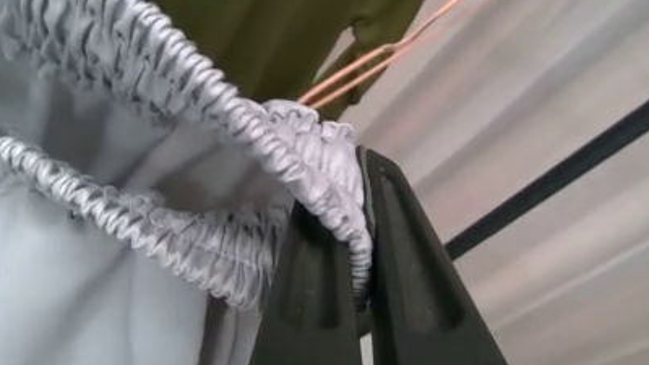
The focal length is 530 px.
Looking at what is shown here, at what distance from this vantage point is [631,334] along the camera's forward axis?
3.918 feet

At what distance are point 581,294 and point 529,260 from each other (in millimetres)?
131

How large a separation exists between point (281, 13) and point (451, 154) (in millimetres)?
718

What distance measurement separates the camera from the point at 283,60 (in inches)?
23.60

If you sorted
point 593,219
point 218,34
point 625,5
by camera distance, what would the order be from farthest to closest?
point 593,219 > point 625,5 > point 218,34

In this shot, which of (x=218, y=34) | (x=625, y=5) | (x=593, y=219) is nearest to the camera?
(x=218, y=34)

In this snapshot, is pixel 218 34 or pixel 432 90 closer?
pixel 218 34

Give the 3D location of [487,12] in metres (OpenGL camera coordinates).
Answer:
(0.308, 0.323, -1.003)

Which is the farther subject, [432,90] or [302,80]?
[432,90]

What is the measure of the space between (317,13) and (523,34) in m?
0.586

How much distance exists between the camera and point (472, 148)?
1148 mm

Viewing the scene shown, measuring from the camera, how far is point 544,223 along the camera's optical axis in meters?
1.175

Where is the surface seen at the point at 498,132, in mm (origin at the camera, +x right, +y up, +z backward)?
(362, 106, -1109)

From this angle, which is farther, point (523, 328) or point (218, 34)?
point (523, 328)

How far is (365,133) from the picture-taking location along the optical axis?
1.217 metres

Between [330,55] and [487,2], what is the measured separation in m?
0.503

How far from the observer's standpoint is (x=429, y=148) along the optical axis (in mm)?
1184

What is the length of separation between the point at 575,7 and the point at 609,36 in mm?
79

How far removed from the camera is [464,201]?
4.028 feet

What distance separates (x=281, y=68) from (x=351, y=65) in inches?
3.18

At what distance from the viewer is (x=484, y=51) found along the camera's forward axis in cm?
103.9

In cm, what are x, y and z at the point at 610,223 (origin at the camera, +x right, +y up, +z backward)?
(59.0, -8.3, -110.4)

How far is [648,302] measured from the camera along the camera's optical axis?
3.746 feet
